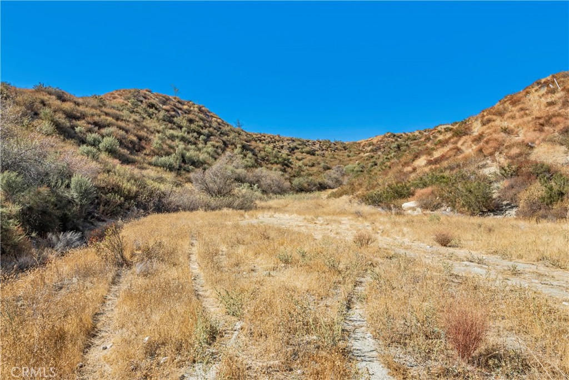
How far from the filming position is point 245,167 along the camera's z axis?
32.0 meters

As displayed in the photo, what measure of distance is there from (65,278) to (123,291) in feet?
4.37

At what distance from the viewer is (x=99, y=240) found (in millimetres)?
7230

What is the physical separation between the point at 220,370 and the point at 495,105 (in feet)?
94.5

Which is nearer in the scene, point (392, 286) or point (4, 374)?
point (4, 374)

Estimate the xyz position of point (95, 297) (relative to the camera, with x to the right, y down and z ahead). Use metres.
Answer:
(-3.09, 1.77, 4.04)

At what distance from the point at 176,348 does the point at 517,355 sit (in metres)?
3.81

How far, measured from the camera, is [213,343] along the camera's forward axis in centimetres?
308

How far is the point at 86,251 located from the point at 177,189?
12.2 m

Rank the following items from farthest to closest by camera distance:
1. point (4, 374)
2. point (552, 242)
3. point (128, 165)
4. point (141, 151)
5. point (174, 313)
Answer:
point (141, 151) > point (128, 165) > point (552, 242) > point (174, 313) > point (4, 374)

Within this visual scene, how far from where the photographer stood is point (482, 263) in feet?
19.5

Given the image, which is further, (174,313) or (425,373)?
(174,313)

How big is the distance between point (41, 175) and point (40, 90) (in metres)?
21.8

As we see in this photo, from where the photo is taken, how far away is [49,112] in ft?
64.6

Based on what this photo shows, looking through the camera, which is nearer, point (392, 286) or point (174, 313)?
point (174, 313)

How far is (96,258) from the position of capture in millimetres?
5660

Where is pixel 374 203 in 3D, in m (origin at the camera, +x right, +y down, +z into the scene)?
(6.24, 0.97, 17.17)

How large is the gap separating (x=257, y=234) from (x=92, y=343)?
18.1 feet

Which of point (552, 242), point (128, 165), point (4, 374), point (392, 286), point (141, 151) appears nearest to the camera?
point (4, 374)

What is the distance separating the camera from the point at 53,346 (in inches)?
113

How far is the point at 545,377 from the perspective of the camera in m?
2.32

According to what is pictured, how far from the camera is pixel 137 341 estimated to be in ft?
9.89

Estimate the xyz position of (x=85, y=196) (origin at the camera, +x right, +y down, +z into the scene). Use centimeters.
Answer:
(-794, 24, 984)
